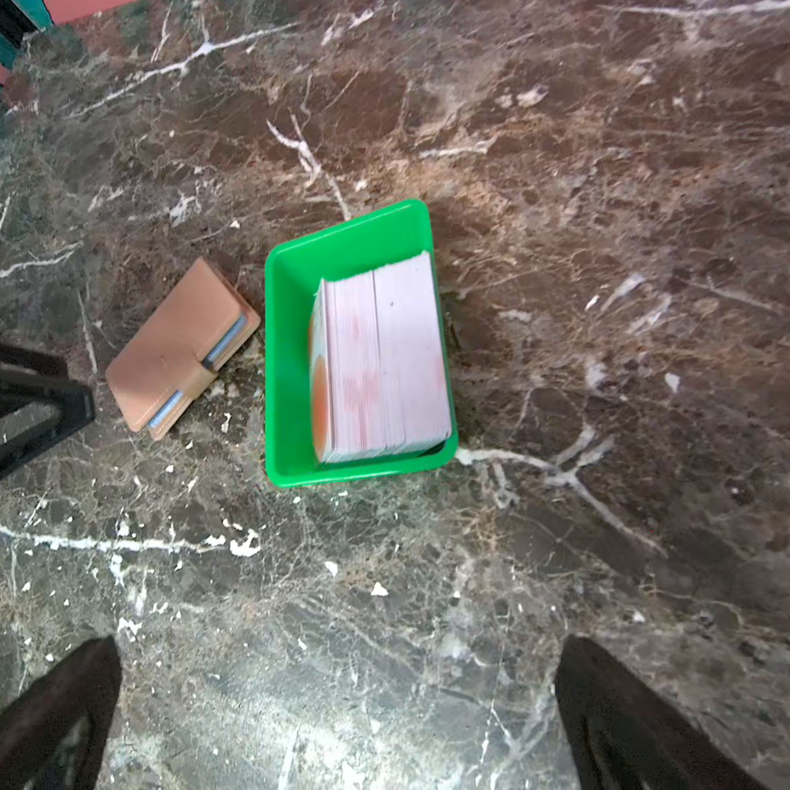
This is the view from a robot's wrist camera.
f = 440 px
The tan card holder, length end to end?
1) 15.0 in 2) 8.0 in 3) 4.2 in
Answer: 3) 4.2 in
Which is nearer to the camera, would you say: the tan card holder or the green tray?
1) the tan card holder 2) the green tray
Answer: 2) the green tray
